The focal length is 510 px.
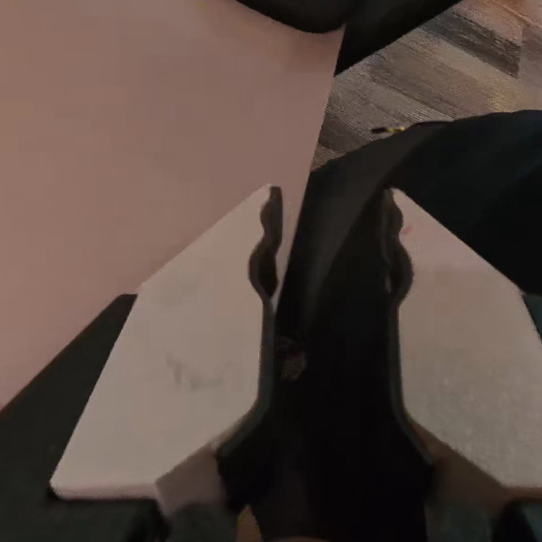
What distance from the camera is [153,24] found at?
13.72 inches

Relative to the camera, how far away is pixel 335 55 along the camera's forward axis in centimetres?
38.5

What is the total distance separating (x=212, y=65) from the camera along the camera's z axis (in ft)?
1.17

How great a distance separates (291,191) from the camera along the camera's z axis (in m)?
0.35

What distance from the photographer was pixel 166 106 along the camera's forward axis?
340 mm

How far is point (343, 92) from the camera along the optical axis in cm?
132.3

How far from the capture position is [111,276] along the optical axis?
0.31 m
